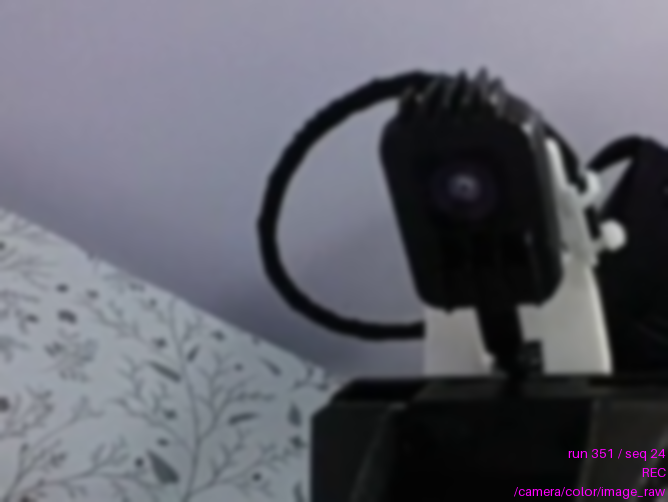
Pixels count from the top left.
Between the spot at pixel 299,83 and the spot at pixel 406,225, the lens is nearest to the spot at pixel 406,225.
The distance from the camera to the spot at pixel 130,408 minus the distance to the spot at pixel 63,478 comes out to 86 millimeters.
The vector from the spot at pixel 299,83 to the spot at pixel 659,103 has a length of 309 millimeters.
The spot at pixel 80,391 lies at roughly 590 millimeters from the camera.
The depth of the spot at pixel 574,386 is 209 millimeters.
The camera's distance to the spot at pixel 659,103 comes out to 676 millimeters.
